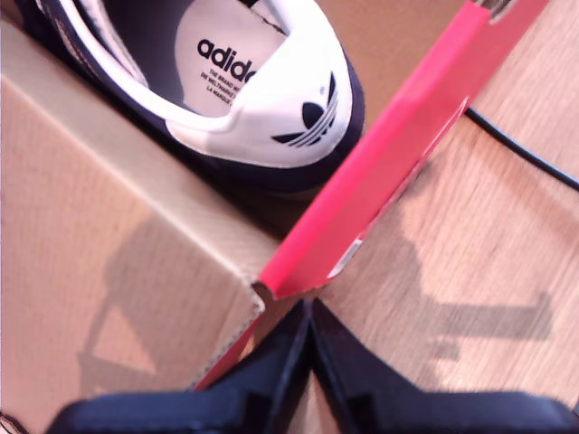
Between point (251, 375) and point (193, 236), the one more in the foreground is point (251, 375).
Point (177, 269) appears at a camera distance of 11.5 cm.
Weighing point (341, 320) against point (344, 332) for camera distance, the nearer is point (344, 332).
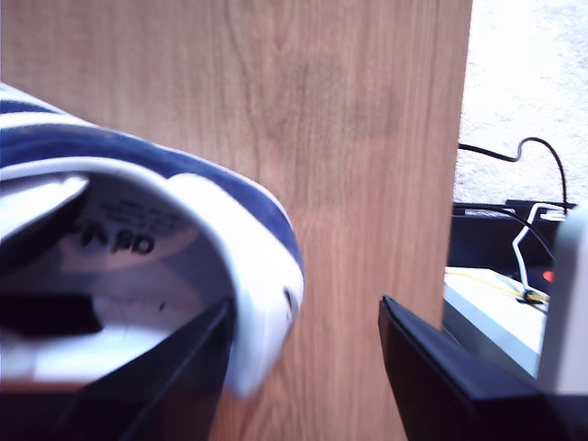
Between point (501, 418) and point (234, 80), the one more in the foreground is point (501, 418).
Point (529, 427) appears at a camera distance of 6.1 cm.
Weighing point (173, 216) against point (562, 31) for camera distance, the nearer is point (173, 216).
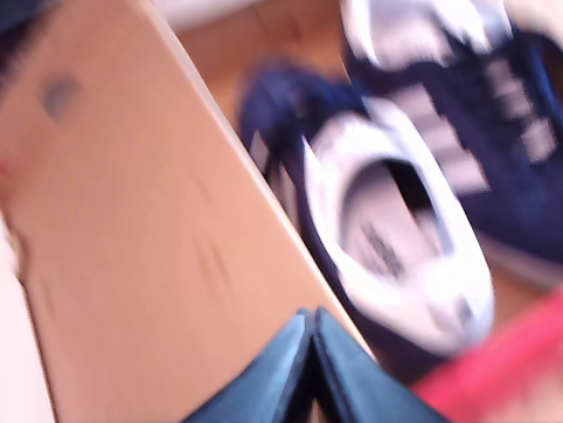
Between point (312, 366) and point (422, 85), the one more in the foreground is point (312, 366).
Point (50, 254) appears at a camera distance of 36.9 cm.
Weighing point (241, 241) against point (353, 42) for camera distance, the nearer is point (241, 241).
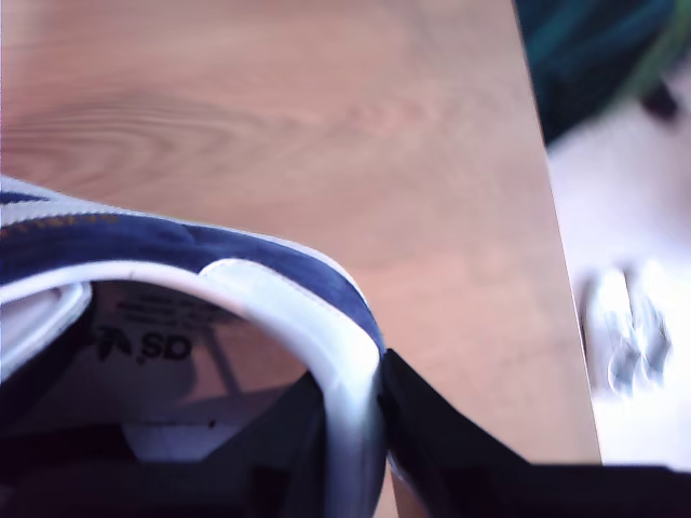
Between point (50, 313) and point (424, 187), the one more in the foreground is point (50, 313).
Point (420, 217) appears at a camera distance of 35.3 cm.
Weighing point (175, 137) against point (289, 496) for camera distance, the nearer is point (289, 496).
